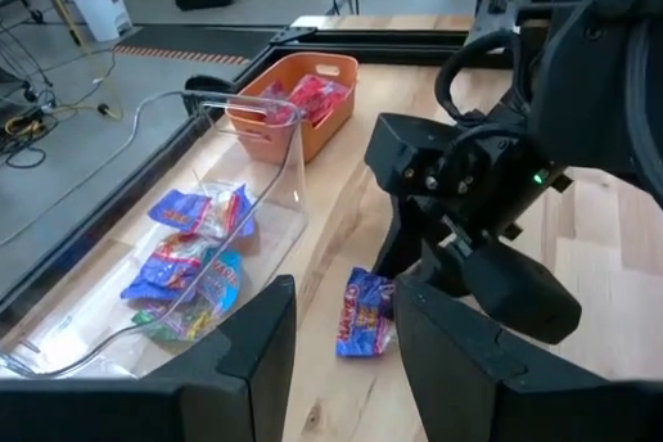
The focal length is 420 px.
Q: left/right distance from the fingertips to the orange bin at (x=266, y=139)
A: Left: 5.5 centimetres.
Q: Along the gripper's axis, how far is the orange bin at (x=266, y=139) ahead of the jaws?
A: 33.8 centimetres.
